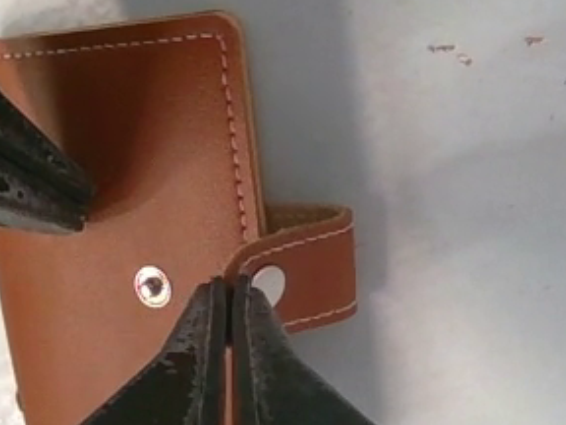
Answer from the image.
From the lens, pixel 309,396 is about 9 cm away.
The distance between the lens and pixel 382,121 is 17 cm.
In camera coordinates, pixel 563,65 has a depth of 15 cm.
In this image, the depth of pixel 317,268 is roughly 16 cm.
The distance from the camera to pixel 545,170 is 16 cm.
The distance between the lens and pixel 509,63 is 16 cm.
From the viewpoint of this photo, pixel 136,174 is 17 cm away.
